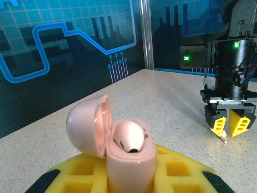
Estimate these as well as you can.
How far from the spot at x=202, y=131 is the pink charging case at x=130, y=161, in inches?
About 14.8 inches.
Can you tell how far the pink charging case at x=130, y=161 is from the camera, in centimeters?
About 5.4 centimeters.
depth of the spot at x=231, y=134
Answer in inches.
About 13.3 inches.
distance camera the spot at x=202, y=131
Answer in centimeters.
About 37.7 centimeters.
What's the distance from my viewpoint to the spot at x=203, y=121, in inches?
About 16.1 inches.
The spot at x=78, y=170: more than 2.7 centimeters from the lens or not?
Yes.
